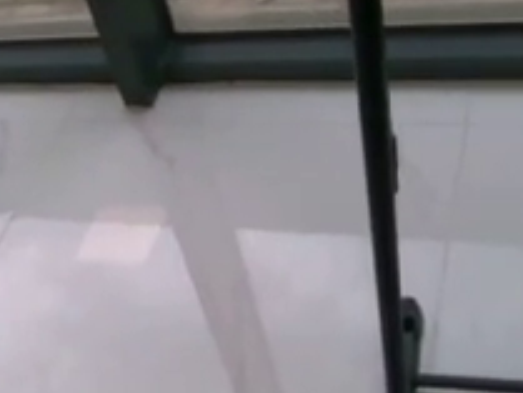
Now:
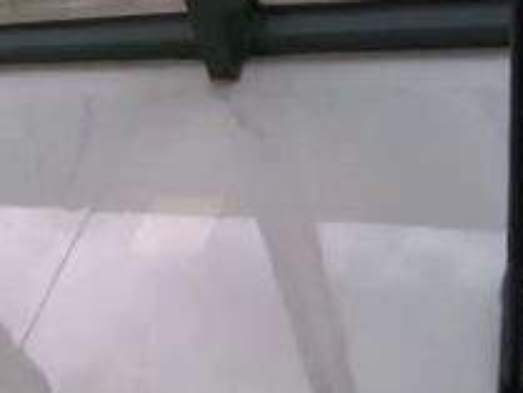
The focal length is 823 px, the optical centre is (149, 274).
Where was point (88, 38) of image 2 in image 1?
[7, 60]
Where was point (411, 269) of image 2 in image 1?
[311, 301]
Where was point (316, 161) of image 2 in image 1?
[225, 190]
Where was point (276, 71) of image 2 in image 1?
[191, 99]
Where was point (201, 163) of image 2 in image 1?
[113, 190]
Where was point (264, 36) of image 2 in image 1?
[178, 63]
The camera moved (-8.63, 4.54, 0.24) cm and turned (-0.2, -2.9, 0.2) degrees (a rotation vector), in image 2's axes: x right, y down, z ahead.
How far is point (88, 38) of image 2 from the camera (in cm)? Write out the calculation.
In image 1: (7, 60)
Lens distortion: small
With the camera's turn undone = (7, 60) rotated by (0.2, 2.9, -0.2) degrees = (49, 59)
Shift in x = 49 − 88 = -39 px
Pixels from centre = 49 − 149 = -100 px
Depth = (focal length × move right − pixels from centre × move ahead) ÷ shift = (823 × (-8.63) − (-100) × 0.24) ÷ (-39) = (-7102.49 − (-24)) ÷ (-39) = -7078.49 ÷ (-39) = 181.5 cm
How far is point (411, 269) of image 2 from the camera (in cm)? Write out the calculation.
In image 1: (311, 301)
Lens distortion: small
With the camera's turn undone = (311, 301) rotated by (0.2, 2.9, -0.2) degrees = (355, 298)
Shift in x = 355 − 411 = -56 px
Pixels from centre = 355 − 149 = 206 px
Depth = (focal length × move right − pixels from centre × move ahead) ÷ shift = (823 × (-8.63) − 206 × 0.24) ÷ (-56) = (-7102.49 − 49.44) ÷ (-56) = -7151.93 ÷ (-56) = 127.7 cm
